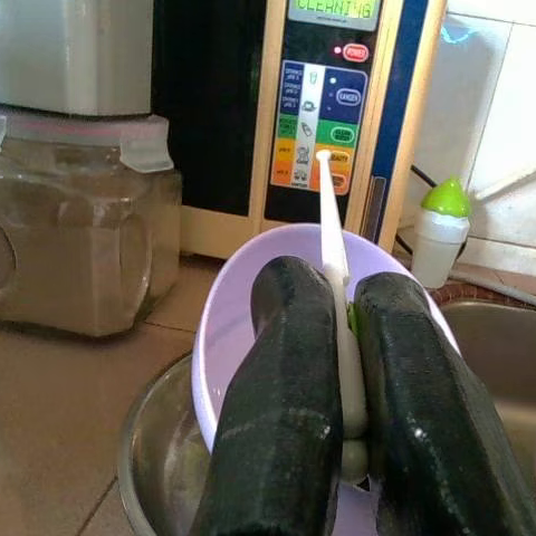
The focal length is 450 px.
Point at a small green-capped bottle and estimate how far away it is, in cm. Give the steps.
Pixel: (441, 229)
Opposite edges: (416, 226), (465, 239)
Span in the image = √((465 − 416)² + (239 − 226)²) = 51 px
True span ≈ 5.1 cm
Distance from the camera = focal length × true span ÷ span in the image = 450 × 5.1 ÷ 51 = 45.0 cm
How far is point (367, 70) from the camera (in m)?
0.346
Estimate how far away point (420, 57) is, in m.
0.343
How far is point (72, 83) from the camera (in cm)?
24.0
